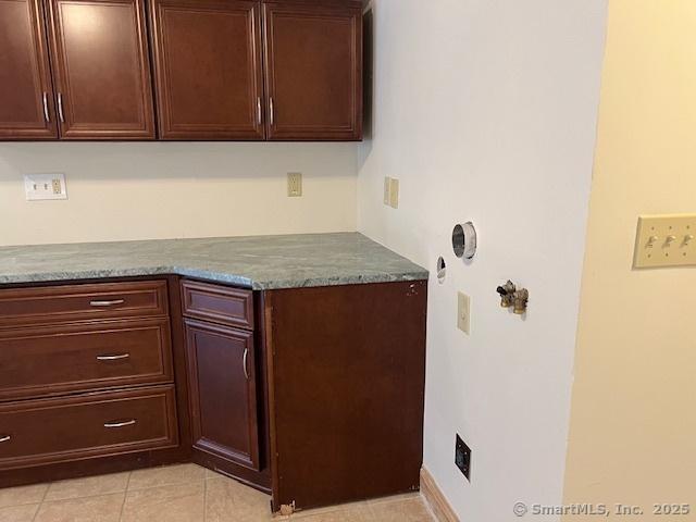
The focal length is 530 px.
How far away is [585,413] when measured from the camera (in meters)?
1.15

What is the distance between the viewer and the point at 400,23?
2.00 meters

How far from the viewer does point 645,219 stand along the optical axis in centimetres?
106

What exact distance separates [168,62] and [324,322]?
1229 mm

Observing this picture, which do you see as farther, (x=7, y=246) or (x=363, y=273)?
(x=7, y=246)

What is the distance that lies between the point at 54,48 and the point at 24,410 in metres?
1.39

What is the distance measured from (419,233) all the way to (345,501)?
3.45ft

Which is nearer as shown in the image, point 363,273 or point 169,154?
point 363,273

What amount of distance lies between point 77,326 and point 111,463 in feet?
2.02

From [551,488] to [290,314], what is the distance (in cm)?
95

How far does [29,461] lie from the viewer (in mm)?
2057

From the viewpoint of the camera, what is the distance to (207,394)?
2.08 meters

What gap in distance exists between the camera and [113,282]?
1979mm

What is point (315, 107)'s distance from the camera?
229cm

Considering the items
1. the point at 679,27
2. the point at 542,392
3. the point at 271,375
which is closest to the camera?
the point at 679,27

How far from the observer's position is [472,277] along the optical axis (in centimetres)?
157

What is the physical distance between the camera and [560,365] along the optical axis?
45.6 inches

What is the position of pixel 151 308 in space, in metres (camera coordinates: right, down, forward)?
(-0.75, 0.18, 2.03)

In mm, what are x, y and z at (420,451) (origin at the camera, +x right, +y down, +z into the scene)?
(277, 732, 2029)

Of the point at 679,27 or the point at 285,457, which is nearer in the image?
the point at 679,27

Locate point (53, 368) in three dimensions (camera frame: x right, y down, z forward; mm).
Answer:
(-1115, 406, 2006)

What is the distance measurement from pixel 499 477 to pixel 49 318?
165 cm

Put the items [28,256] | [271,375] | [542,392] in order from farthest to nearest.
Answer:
1. [28,256]
2. [271,375]
3. [542,392]
